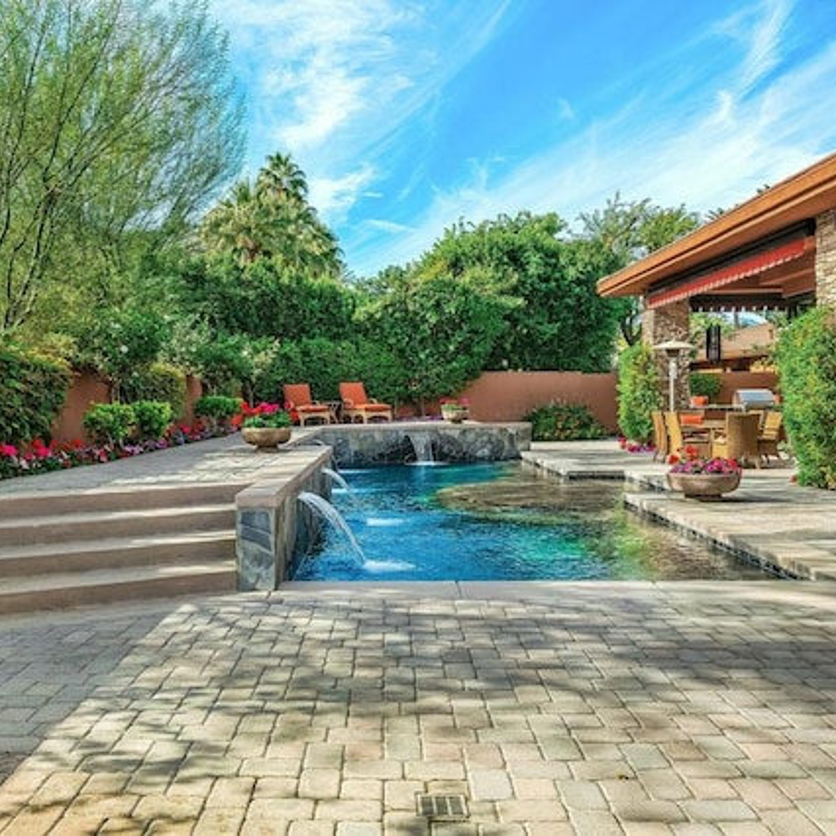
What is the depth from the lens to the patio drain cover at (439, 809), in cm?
218.8
